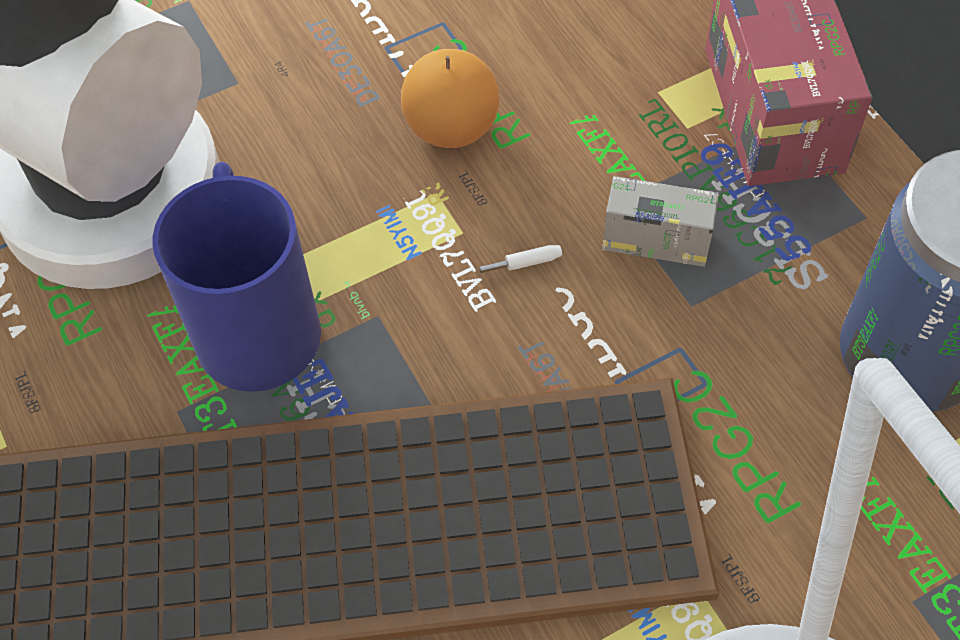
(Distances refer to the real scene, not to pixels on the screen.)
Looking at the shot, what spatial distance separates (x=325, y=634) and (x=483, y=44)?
1.401ft

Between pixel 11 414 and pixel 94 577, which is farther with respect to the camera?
pixel 11 414

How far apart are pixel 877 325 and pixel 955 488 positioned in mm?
354

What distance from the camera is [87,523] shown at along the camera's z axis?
719 mm

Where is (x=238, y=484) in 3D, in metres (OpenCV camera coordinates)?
(-0.133, 0.091, 0.729)

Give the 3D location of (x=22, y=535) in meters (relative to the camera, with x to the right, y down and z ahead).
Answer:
(-0.249, 0.117, 0.720)

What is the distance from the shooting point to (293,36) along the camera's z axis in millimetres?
919

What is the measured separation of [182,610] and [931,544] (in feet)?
1.327

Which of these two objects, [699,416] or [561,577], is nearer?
[561,577]

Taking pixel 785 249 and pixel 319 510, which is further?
pixel 785 249

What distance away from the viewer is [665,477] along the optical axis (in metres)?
0.726

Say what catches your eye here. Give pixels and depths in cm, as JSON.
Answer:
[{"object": "keyboard", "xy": [360, 523], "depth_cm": 71.6}, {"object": "mug", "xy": [232, 252], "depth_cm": 77.9}]

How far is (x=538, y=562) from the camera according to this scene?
0.706 m

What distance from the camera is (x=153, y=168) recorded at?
0.768 metres

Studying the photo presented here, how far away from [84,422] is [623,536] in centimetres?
31.8

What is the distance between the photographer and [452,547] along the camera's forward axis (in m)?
0.708

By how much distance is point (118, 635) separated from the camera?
0.687 meters

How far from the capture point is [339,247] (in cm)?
82.8
